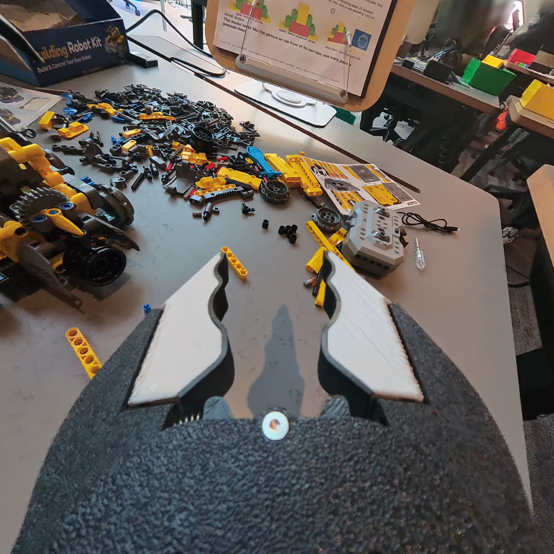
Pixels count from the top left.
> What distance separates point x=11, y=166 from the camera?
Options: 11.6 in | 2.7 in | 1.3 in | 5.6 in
5.6 in
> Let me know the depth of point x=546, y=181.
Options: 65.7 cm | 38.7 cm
38.7 cm
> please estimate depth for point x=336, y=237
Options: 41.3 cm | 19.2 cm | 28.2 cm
28.2 cm
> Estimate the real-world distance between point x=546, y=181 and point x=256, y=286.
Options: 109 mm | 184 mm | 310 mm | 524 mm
524 mm
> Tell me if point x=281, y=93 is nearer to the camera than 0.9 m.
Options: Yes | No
Yes
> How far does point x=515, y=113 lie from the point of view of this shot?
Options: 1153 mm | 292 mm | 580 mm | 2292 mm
1153 mm
